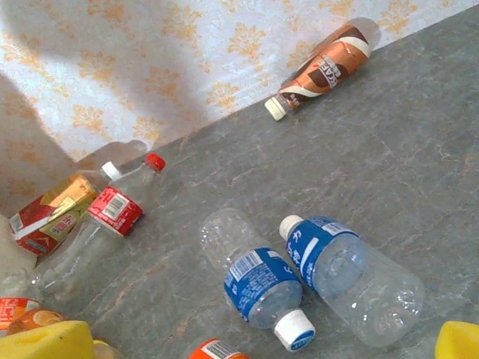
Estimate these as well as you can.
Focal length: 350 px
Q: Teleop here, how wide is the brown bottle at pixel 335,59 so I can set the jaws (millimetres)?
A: About 52 mm.
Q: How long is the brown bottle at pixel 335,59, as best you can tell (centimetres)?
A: About 16.4 cm.
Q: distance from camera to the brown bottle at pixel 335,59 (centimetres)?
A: About 47.7 cm.
